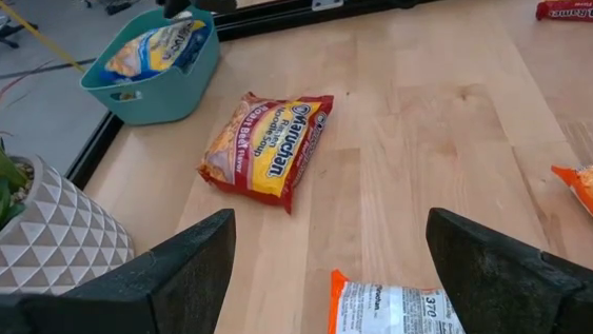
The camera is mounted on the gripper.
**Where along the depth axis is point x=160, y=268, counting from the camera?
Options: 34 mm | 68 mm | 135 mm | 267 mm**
68 mm

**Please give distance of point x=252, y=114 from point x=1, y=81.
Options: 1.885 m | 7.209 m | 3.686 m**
3.686 m

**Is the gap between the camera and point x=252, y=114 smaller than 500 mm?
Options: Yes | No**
Yes

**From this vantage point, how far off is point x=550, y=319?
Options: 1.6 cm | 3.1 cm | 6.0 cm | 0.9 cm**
6.0 cm

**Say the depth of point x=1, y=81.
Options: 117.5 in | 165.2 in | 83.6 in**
117.5 in

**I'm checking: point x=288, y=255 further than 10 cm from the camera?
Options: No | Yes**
Yes

